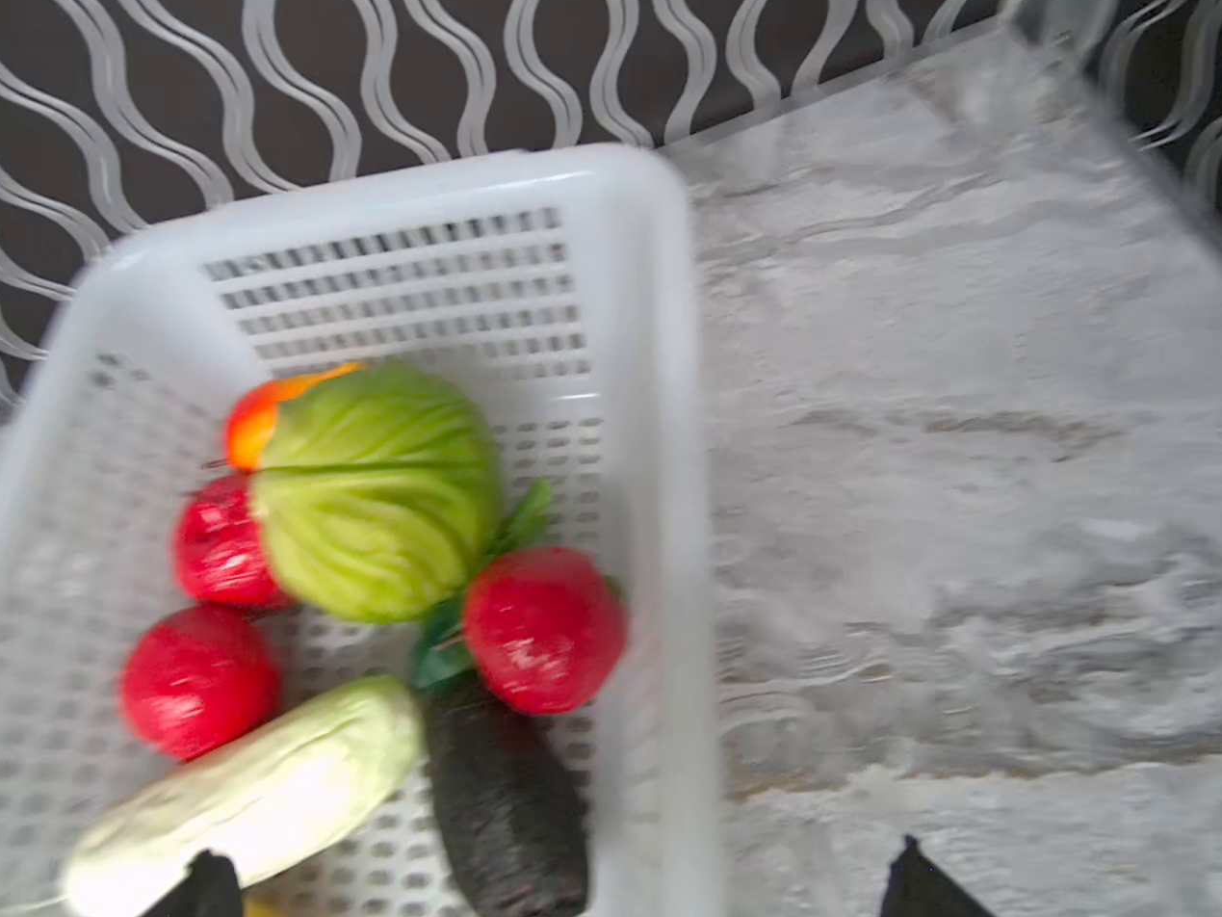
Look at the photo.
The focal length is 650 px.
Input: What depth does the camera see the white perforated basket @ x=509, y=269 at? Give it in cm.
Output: Roughly 28 cm from the viewpoint.
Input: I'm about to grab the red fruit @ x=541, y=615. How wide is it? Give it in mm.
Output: Around 53 mm across.
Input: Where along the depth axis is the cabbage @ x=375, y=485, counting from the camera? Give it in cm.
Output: About 23 cm from the camera.
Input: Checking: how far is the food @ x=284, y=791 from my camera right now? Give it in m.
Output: That's 0.23 m.
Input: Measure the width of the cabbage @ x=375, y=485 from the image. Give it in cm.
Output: 9 cm or so.
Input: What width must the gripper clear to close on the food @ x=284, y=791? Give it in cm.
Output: Close to 5 cm.
